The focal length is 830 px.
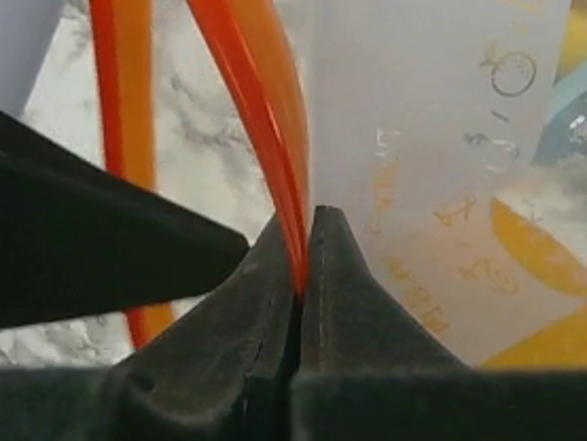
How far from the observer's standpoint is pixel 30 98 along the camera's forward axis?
72.2 centimetres

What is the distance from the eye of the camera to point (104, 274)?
18.4 centimetres

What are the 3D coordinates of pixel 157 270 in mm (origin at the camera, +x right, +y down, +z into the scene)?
(-29, 10, 185)

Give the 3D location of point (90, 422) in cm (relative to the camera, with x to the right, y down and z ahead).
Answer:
(-0.8, 0.8, 3.6)

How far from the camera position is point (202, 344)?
0.09m

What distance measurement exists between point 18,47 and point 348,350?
0.73 m

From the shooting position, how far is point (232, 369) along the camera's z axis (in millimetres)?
81

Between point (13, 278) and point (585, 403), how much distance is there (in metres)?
0.16

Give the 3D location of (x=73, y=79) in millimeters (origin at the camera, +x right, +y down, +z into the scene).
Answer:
(-179, -116, 681)

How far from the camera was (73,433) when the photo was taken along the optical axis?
35mm

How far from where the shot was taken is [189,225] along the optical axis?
7.07 inches

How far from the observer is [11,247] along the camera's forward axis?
17.4 centimetres

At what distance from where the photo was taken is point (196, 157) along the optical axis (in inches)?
22.36

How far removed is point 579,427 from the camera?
0.108ft
